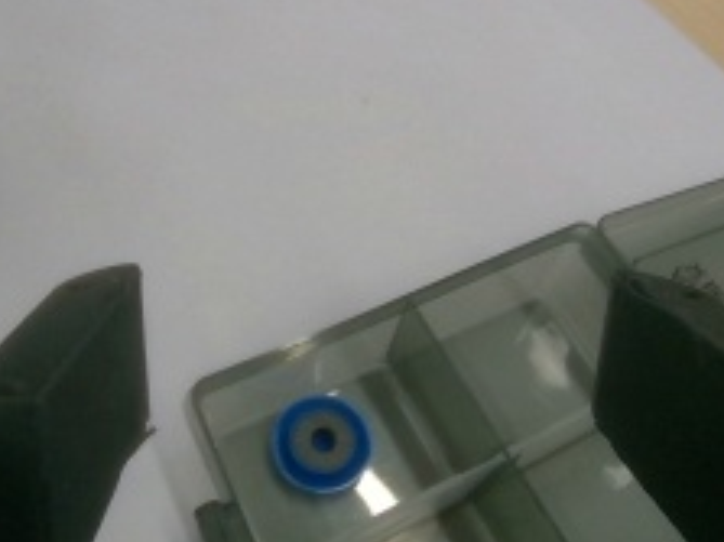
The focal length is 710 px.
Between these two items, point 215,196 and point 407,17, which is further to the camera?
point 407,17

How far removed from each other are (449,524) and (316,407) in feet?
0.164

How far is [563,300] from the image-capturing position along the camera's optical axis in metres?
0.249

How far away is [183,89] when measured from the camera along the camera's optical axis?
28.3 cm

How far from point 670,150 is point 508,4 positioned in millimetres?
105

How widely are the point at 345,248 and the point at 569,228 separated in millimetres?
77

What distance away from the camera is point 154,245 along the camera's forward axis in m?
0.241

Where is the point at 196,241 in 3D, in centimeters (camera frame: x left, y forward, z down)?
(5.8, 24.5, -1.0)

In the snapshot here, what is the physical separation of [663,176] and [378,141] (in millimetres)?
117

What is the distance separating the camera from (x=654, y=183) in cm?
29.2

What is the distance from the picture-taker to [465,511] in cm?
20.6

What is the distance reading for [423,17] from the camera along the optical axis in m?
0.329

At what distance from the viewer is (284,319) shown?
0.233 metres

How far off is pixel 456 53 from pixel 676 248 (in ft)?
0.423

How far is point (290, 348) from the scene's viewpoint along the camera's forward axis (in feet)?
0.602

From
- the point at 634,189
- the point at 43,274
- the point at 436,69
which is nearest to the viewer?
the point at 43,274

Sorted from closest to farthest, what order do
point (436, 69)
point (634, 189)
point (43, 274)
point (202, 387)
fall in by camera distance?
point (202, 387), point (43, 274), point (634, 189), point (436, 69)

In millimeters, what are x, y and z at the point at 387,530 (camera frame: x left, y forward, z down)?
(-6, 187, 68)

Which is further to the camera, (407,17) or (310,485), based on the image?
(407,17)

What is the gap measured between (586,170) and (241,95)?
142mm

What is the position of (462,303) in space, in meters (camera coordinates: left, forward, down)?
(-0.030, 0.218, 0.010)

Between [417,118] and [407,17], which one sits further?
[407,17]

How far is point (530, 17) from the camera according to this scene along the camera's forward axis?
0.340m
